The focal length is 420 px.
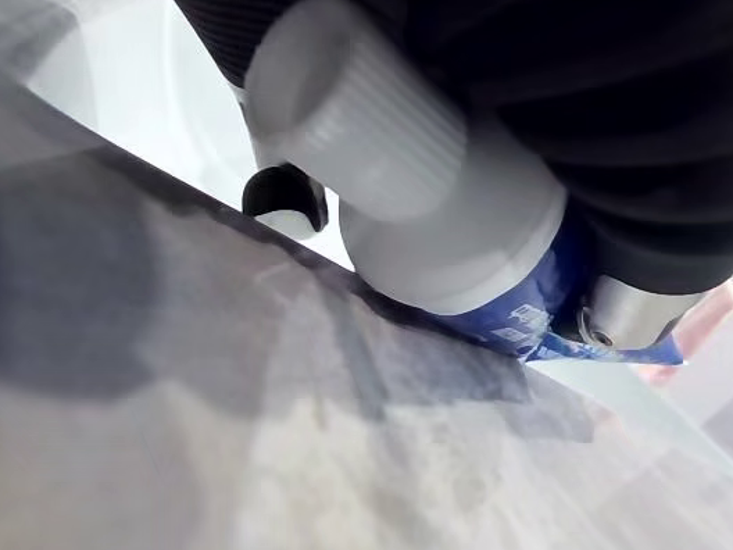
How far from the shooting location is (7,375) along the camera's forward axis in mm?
71

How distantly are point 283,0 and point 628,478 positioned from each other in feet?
0.43

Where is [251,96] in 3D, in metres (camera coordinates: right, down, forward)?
(-0.027, -0.042, 0.105)

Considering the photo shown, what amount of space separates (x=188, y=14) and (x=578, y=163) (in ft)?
0.39

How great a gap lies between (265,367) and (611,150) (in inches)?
3.38

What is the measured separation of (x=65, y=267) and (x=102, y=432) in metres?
0.04

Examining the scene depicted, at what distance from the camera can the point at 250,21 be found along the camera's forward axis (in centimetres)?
11.8

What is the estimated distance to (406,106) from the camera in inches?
3.65

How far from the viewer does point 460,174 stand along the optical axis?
107 mm

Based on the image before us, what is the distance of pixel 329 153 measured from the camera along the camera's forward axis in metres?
0.10

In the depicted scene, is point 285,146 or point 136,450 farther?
point 285,146

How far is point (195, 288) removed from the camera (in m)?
0.11

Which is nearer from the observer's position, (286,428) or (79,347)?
(286,428)

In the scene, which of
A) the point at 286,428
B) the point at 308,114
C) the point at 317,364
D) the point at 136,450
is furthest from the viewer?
the point at 317,364

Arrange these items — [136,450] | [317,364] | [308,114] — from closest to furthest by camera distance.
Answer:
[136,450]
[308,114]
[317,364]

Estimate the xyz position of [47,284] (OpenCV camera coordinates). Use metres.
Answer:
(-0.063, 0.002, 0.090)

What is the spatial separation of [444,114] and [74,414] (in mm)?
87

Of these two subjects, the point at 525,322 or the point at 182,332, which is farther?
the point at 525,322

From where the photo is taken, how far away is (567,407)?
0.12 metres

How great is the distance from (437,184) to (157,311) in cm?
7.4

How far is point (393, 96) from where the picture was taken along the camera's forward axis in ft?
0.30

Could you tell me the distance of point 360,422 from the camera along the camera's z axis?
0.10 meters

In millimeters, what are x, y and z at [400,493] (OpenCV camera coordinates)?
(4, 23, 43)
